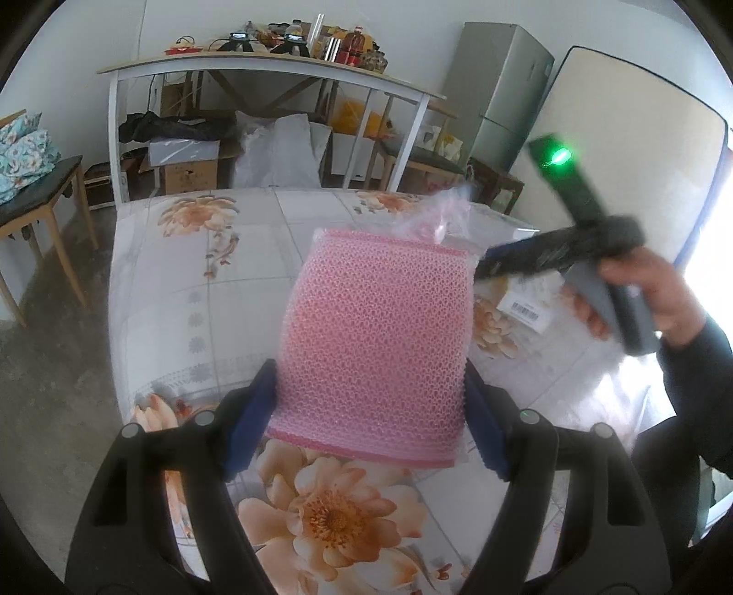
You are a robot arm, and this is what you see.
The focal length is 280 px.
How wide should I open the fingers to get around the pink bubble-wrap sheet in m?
0.079
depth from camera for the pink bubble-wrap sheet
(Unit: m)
0.113
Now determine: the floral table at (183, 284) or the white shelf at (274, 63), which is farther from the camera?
white shelf
